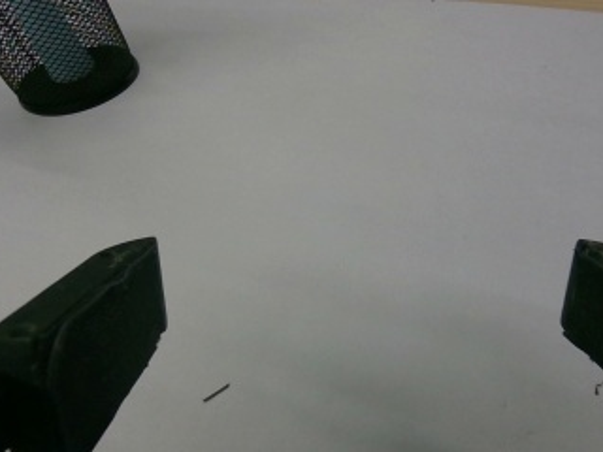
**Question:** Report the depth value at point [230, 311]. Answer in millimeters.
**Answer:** The camera is 165 mm from point [230, 311].

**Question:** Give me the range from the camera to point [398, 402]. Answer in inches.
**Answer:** 5.3 in from the camera.

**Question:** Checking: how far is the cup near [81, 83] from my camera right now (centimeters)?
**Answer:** It's roughly 27.1 cm from the lens.

